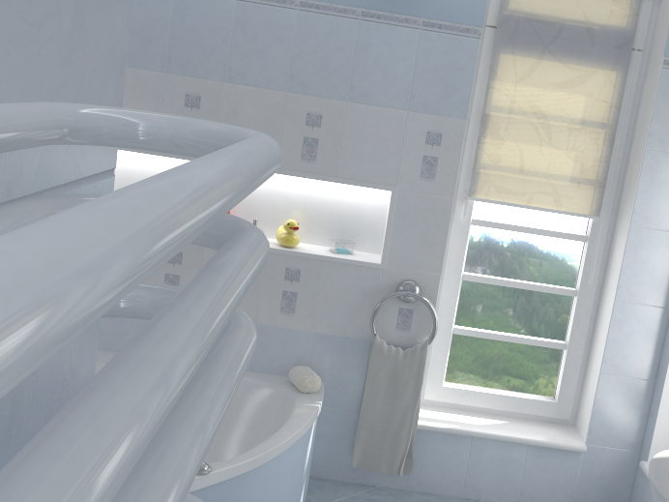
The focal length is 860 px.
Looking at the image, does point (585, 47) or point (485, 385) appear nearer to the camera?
point (585, 47)

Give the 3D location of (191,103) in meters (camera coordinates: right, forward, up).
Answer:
(-0.59, 3.59, 0.61)

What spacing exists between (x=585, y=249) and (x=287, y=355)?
1413 millimetres

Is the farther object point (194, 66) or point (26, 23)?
point (194, 66)

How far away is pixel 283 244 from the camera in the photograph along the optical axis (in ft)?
12.2

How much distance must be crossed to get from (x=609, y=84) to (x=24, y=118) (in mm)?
3628

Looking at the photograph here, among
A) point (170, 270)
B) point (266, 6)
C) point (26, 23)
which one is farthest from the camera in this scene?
point (170, 270)

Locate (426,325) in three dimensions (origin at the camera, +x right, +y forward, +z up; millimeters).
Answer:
(401, 3710, -323)

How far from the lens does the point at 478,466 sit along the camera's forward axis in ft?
12.5

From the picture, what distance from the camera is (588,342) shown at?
12.8ft

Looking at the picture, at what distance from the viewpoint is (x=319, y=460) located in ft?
12.6

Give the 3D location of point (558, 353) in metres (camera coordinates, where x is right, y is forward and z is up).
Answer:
(1.03, 3.91, -0.47)

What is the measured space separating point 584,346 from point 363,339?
1.03 m

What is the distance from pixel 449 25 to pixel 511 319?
53.3 inches

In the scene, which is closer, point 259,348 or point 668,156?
point 668,156

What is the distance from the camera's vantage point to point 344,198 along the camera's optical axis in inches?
150

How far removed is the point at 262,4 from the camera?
11.5 ft

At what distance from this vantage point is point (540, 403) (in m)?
3.94

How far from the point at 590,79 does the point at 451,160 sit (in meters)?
0.72

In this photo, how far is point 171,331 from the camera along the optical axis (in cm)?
22

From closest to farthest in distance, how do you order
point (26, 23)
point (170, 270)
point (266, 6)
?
point (26, 23), point (266, 6), point (170, 270)

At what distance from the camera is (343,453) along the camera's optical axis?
151 inches

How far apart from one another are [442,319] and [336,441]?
2.36ft
